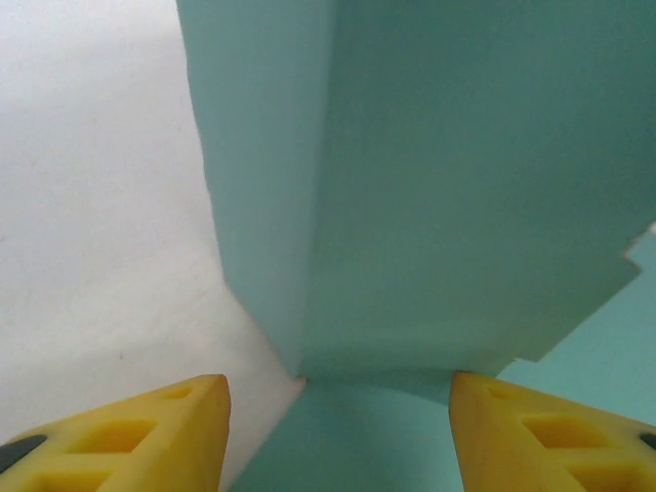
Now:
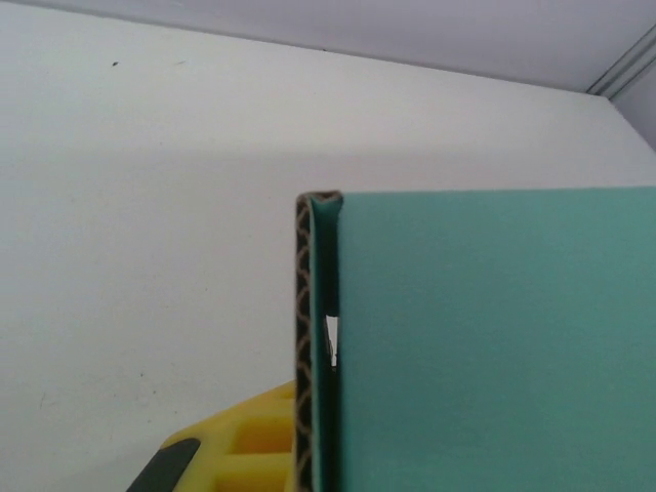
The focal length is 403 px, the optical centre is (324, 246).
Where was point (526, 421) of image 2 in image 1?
moved
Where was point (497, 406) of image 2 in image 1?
moved
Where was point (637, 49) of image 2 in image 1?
out of view
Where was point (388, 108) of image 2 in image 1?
out of view
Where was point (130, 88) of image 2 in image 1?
out of view
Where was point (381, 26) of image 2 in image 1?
out of view
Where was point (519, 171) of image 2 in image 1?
out of view
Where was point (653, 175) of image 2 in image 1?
out of view
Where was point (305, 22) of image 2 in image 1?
out of view
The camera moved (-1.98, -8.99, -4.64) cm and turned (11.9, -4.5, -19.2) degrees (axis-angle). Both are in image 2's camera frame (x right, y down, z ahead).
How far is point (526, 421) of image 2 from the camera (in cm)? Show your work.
In image 1: it moved, so can't triangulate
Depth: about 5.0 cm
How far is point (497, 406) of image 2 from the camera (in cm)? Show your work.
In image 1: it moved, so can't triangulate
Depth: about 5.1 cm
